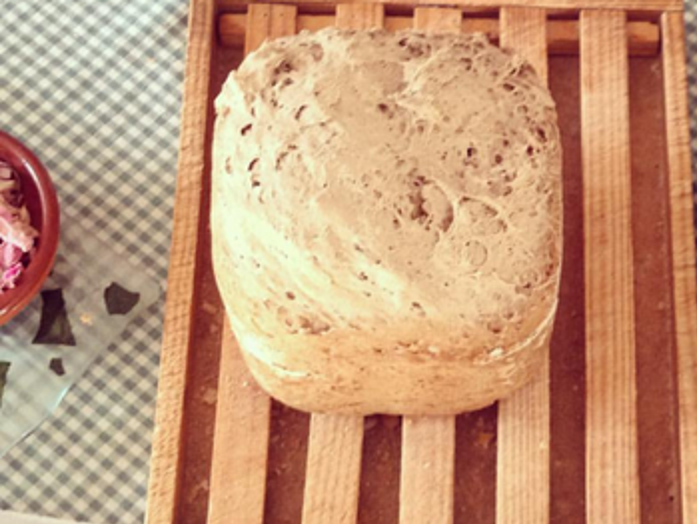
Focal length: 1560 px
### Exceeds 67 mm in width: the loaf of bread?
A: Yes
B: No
A

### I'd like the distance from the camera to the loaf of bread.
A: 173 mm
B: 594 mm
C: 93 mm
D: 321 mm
B

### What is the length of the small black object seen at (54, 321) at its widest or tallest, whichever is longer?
24 mm

